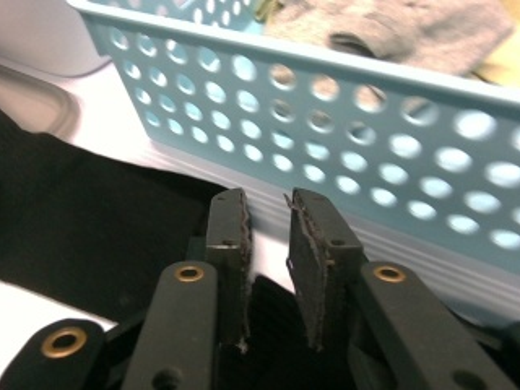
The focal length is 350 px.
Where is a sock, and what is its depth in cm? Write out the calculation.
Location: (69, 221)
Endpoints: (0, 278), (59, 141)
Size in pixels = sqrt((59 - 0)**2 + (278 - 141)**2) = 149 px
Real size ~ 8.0 cm
Distance = focal length * real size / size in pixels = 350 * 8.0 / 149 = 18.8 cm
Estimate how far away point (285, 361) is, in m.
0.106
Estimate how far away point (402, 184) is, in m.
0.133
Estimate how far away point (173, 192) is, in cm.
17.9
